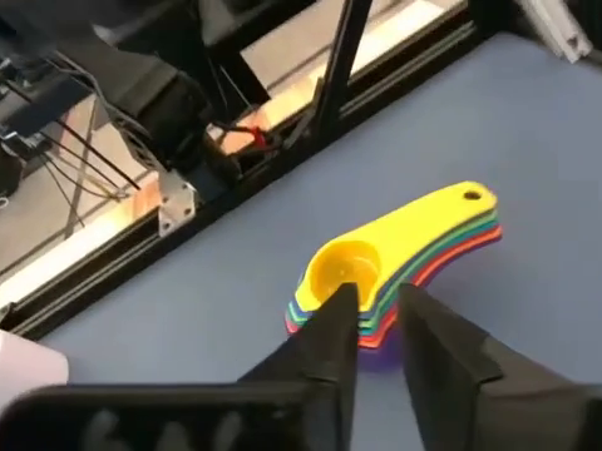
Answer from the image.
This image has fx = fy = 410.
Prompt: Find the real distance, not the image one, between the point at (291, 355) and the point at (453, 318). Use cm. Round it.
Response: around 3 cm

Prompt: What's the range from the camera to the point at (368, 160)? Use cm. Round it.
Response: around 41 cm

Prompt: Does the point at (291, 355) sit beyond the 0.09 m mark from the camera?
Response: no

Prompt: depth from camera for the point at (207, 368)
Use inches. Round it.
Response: around 14 in

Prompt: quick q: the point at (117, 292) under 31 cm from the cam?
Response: no

